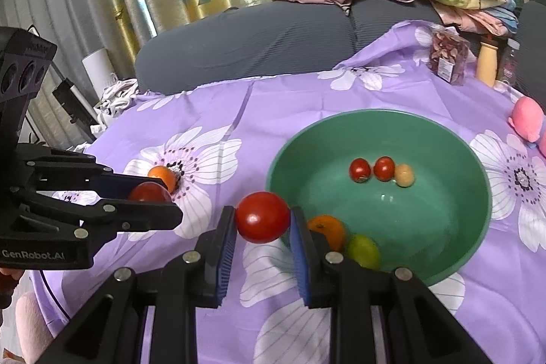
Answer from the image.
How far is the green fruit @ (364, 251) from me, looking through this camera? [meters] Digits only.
0.167

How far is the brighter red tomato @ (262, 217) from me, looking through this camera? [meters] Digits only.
0.106

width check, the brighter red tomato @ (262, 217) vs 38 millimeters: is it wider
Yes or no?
No.

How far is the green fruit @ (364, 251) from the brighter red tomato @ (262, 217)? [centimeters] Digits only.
11.4

